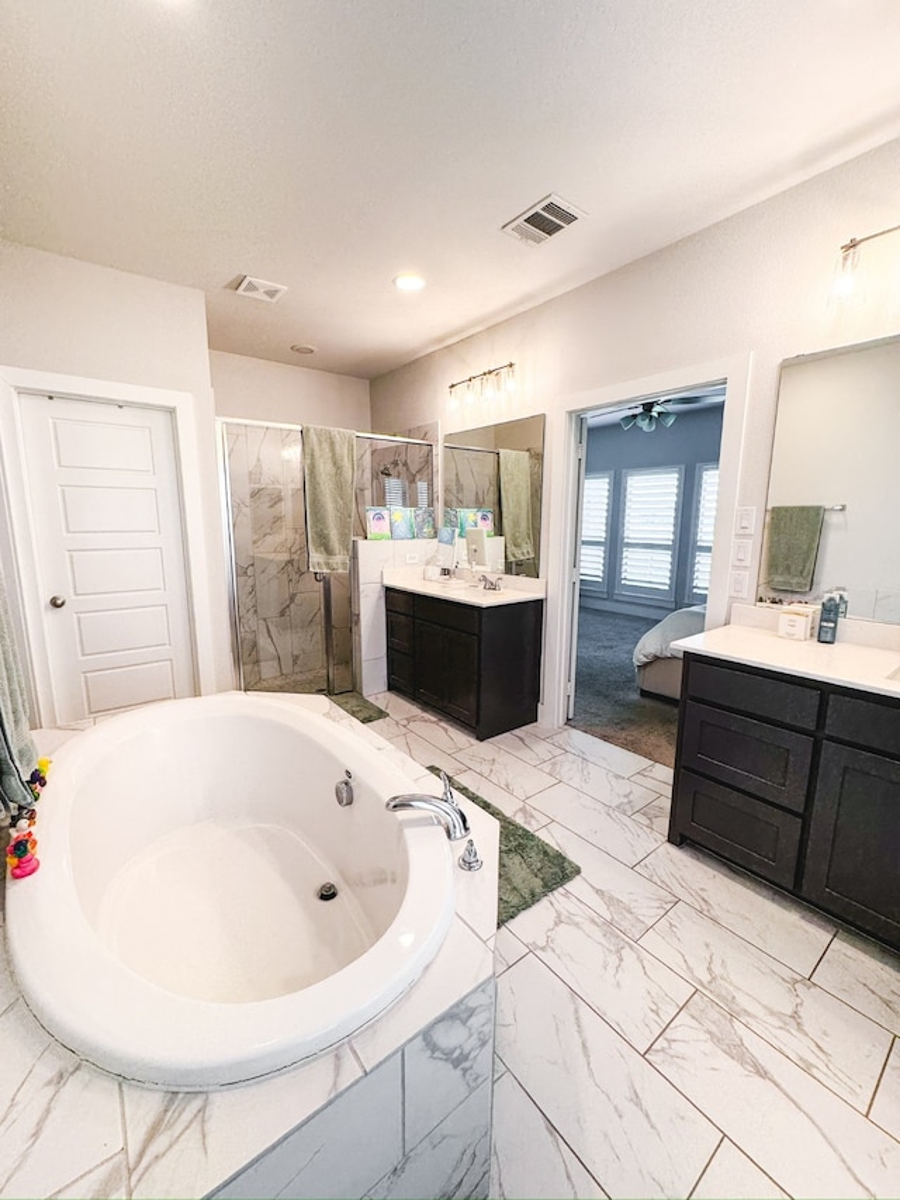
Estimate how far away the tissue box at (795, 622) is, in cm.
192.6
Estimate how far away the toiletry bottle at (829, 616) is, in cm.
183.7
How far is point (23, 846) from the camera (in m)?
1.137
